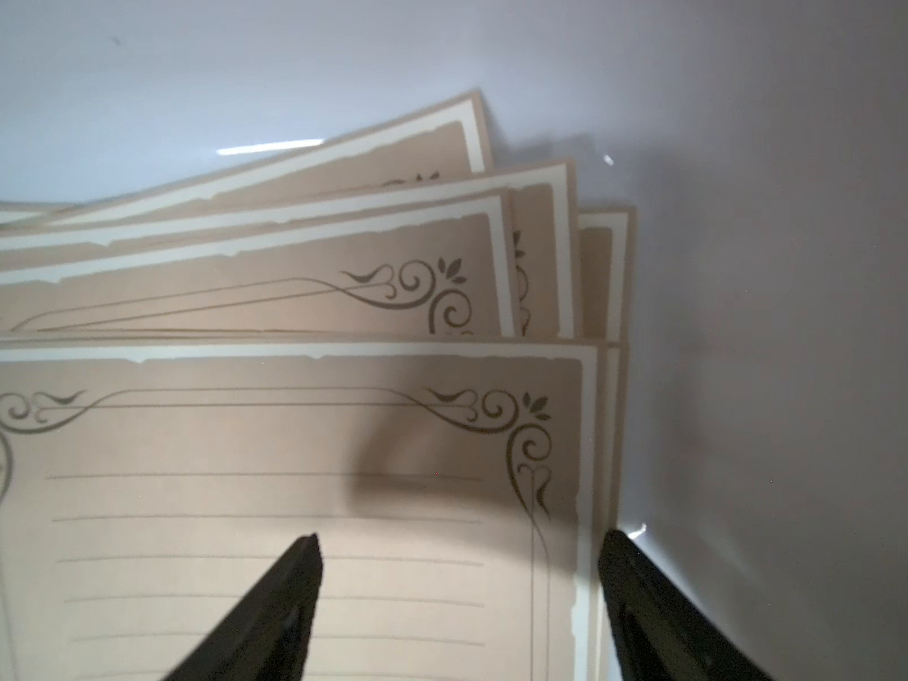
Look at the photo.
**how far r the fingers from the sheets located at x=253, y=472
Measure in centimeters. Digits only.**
5.9

